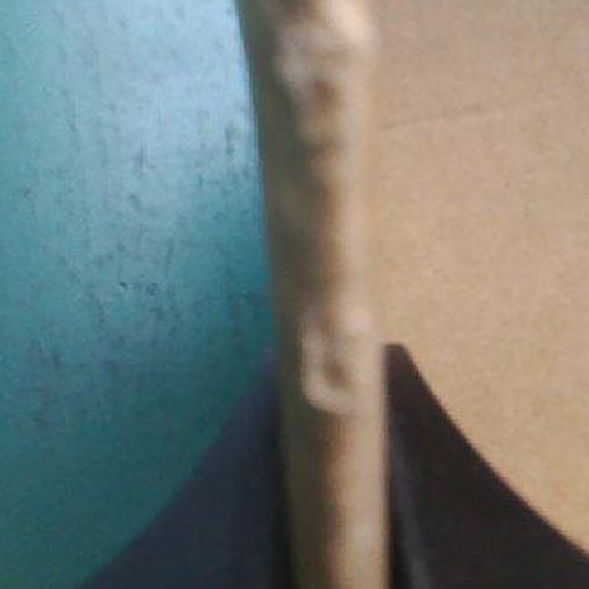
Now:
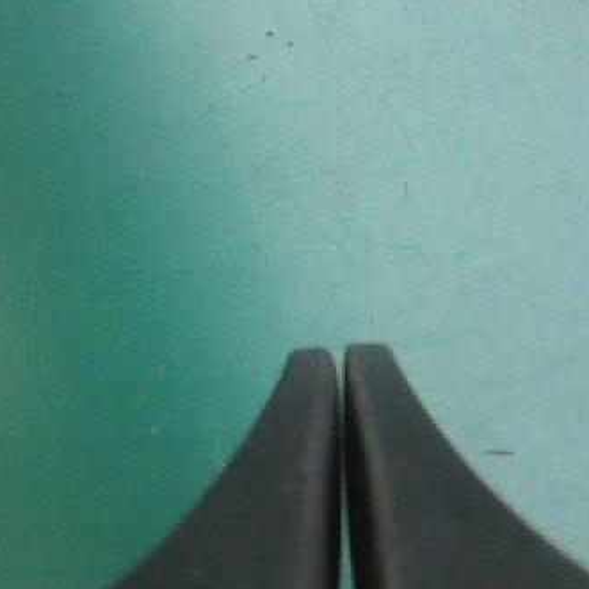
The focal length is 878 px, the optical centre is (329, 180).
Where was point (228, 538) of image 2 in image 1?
on the gripper
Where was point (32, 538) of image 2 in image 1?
out of view
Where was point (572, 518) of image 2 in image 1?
out of view
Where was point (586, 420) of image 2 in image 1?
out of view
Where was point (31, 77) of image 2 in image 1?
out of view
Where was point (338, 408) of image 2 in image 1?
on the gripper
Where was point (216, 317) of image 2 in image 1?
out of view
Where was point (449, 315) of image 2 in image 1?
out of view
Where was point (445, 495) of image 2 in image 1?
on the gripper
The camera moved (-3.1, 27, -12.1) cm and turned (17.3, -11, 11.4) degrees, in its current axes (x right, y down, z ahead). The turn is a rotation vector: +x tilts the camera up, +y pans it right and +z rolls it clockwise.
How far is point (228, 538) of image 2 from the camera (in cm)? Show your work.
In image 1: it moves with the camera, so can't triangulate
Estimated depth ≈ 7.4 cm
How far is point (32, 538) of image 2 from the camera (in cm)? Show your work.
In image 1: out of view, so can't triangulate
Estimated depth ≈ 26.9 cm
